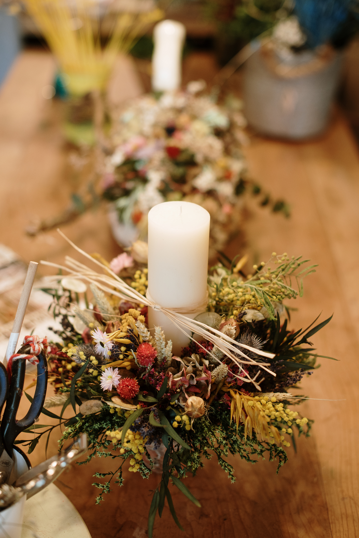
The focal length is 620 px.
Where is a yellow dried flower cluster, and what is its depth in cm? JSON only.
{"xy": [252, 287], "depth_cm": 62.2}
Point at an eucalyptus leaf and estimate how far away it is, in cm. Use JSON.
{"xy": [74, 383], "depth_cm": 59.6}
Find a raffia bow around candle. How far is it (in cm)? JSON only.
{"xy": [173, 281], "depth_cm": 61.3}
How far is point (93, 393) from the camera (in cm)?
61.0
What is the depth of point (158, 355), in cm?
61.3
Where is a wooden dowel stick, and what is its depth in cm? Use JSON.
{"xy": [21, 311], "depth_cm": 58.9}
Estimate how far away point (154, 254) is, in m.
0.610
